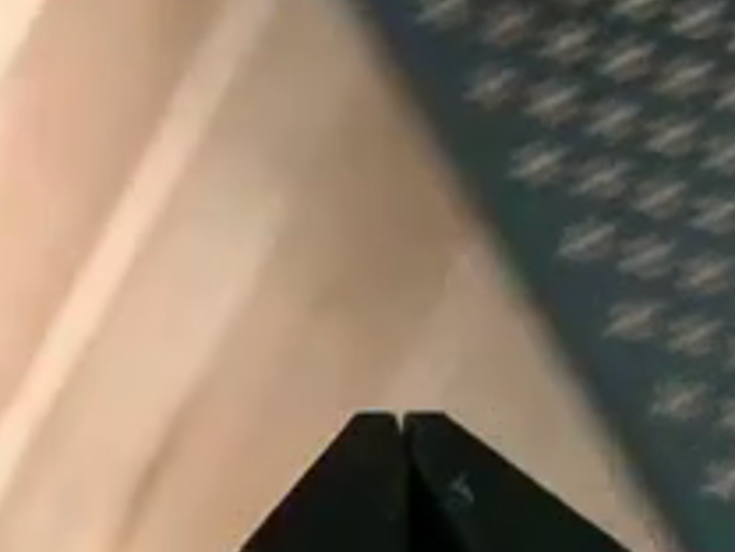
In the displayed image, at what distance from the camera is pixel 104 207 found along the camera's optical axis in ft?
1.073

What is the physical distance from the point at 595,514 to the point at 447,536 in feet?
0.887

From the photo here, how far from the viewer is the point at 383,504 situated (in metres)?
0.084

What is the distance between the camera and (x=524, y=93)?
205 millimetres

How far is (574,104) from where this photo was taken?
0.678 feet

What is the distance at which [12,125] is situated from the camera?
0.325 metres

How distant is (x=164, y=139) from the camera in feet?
1.087

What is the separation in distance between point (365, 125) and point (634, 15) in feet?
0.459

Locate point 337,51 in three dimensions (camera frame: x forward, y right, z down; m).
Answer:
(0.342, -0.010, -0.067)

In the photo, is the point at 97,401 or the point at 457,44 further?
the point at 97,401

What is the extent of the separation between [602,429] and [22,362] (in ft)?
0.595

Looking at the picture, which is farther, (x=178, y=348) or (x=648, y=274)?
(x=178, y=348)

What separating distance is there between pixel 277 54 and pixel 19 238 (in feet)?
0.305

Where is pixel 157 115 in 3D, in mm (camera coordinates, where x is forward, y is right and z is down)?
(332, -62, -47)

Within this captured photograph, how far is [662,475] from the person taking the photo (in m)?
0.203

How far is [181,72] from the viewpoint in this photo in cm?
33.4

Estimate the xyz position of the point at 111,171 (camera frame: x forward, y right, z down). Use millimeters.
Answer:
(328, -75, -30)

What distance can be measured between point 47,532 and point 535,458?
14.2cm

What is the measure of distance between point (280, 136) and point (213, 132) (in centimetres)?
2.0

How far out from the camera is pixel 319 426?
33.1 cm
